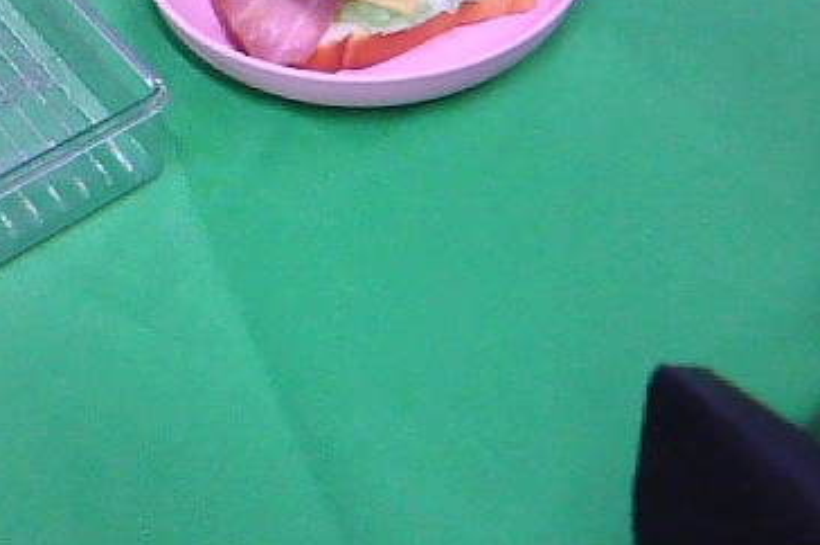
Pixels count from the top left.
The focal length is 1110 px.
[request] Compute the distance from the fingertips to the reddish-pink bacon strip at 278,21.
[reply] Close to 37.8 cm.
